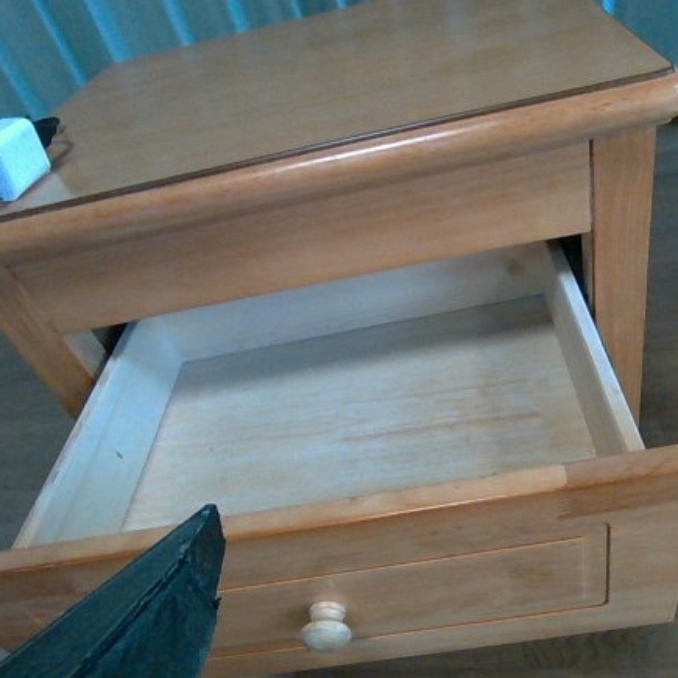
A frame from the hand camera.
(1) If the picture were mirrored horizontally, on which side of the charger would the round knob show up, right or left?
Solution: Left
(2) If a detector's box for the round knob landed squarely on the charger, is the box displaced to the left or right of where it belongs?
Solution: Left
